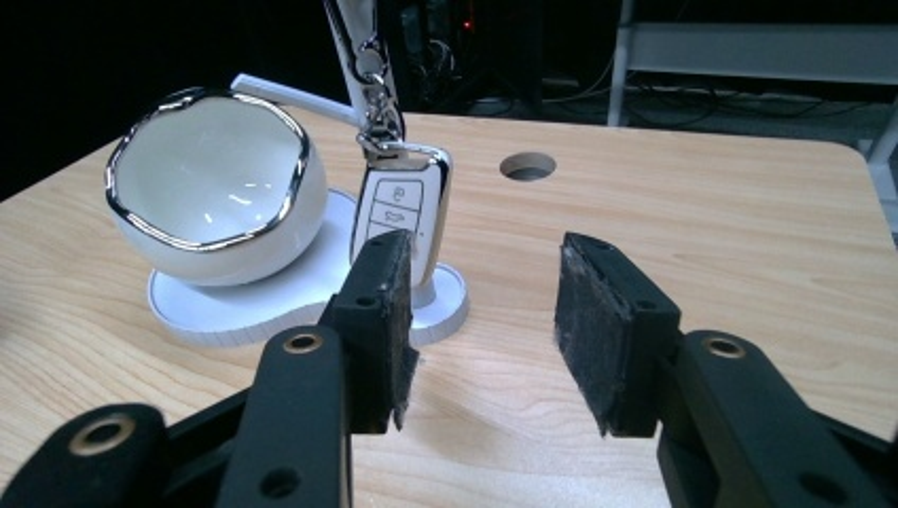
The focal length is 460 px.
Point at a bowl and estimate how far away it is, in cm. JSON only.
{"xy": [214, 185], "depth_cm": 34.0}
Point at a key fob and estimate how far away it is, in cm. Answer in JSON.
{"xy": [399, 219], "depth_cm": 19.8}
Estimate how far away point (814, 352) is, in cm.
23.9
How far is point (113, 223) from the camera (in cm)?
44.1
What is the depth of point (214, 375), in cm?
28.2
